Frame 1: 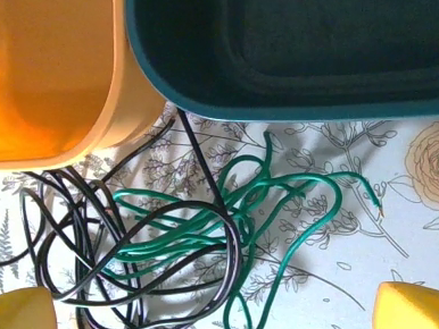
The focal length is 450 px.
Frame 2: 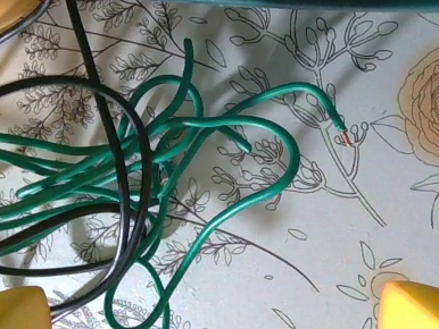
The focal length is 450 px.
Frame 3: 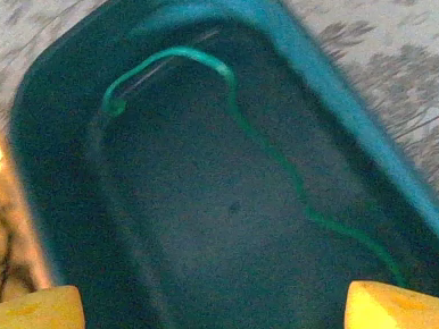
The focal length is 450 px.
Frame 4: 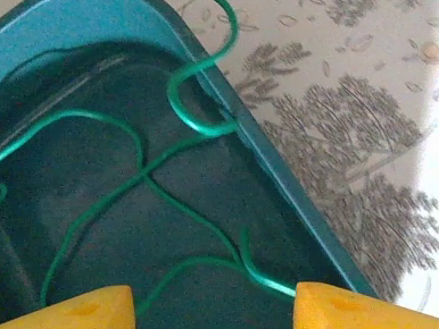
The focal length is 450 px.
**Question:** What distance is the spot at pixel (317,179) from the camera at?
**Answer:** 8.5 inches

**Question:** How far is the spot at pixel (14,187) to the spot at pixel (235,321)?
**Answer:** 5.3 inches

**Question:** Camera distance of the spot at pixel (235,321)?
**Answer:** 8.6 inches

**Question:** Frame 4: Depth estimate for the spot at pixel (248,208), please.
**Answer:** 8.6 inches

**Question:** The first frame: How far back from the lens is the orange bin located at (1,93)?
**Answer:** 11.8 inches

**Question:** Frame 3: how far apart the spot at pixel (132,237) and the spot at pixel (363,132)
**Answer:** 5.9 inches

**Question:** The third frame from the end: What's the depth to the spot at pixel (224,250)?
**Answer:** 6.5 inches

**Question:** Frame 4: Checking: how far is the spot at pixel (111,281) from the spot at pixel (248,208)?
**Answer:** 3.2 inches

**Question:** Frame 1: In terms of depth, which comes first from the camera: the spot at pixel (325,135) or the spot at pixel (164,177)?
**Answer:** the spot at pixel (325,135)

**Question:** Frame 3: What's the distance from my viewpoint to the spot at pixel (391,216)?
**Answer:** 8.9 inches

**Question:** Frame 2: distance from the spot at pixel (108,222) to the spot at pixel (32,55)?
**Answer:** 2.8 inches

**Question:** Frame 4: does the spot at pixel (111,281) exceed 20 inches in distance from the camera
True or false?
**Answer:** false

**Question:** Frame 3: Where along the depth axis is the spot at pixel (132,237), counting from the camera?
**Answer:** 10.7 inches

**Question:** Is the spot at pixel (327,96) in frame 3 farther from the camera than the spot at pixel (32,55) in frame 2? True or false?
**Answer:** true

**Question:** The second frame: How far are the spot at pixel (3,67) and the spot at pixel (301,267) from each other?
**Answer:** 5.4 inches

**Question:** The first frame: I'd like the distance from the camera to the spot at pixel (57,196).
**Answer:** 11.4 inches

